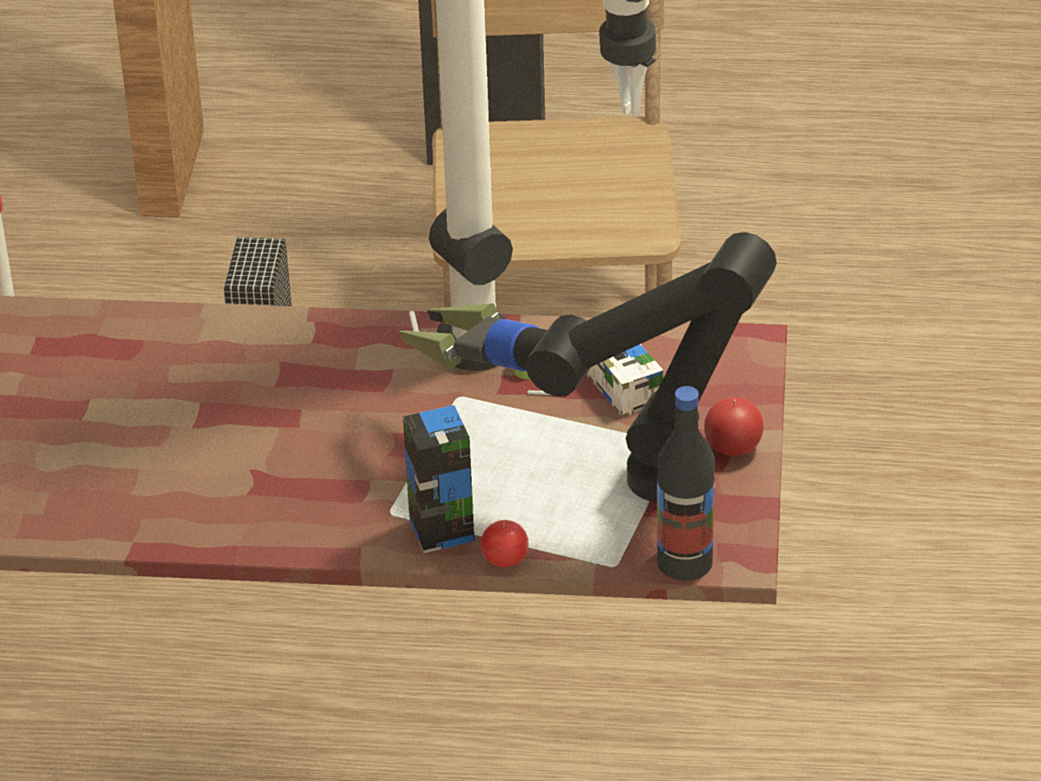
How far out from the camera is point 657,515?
4.252 metres

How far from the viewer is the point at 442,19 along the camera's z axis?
14.033ft

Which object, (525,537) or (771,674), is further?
(771,674)

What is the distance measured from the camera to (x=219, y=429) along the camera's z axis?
4.551m

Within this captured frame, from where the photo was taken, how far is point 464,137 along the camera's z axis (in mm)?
4391

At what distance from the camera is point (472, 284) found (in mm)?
4559

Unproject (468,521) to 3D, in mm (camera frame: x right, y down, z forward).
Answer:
(-72, 179, 4329)

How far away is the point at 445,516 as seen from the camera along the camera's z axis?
4.311 metres

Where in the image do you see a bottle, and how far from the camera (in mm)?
(685, 495), 4188 mm

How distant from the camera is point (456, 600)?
5586mm

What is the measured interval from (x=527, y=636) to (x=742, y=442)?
1.173 metres

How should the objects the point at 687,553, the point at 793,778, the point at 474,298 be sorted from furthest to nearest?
the point at 793,778 → the point at 474,298 → the point at 687,553

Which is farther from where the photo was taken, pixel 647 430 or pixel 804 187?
pixel 804 187

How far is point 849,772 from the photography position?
5249 millimetres

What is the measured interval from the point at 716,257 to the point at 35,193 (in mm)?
2728

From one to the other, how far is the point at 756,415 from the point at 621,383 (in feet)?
0.667

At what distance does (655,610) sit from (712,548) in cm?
127.6

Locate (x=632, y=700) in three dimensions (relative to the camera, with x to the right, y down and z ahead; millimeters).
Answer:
(191, 528, 5388)
